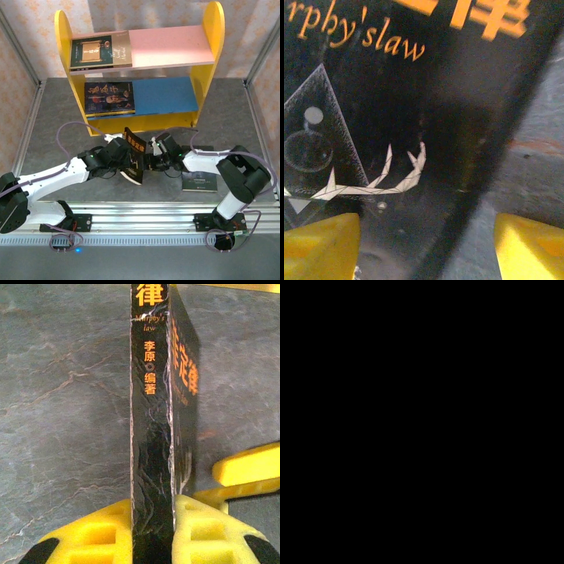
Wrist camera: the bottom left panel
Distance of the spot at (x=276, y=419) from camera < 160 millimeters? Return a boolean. False
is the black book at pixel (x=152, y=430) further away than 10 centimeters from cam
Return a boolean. False
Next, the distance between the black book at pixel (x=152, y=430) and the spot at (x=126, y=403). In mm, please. 132 millimeters.
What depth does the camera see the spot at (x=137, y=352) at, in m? 0.069 meters.
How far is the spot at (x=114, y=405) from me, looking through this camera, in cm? 19.3 centimeters.
